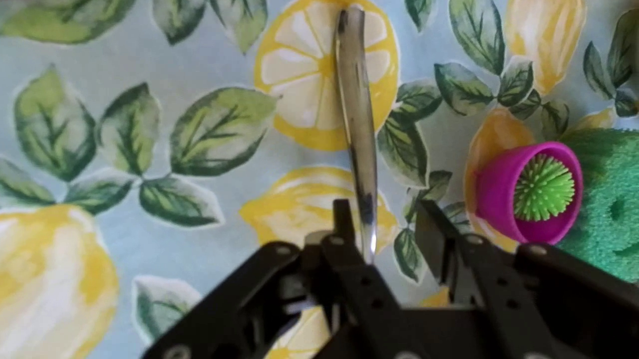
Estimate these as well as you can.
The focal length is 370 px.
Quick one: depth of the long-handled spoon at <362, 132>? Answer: Roughly 18.4 cm from the viewpoint.
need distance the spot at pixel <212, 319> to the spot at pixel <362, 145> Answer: 11.8 cm
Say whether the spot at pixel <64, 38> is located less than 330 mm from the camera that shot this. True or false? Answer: True
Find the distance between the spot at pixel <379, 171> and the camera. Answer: That's 19.8 cm.
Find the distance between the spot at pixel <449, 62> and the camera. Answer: 20.4 cm from the camera.
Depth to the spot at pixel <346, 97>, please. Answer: I'd estimate 18.0 cm.
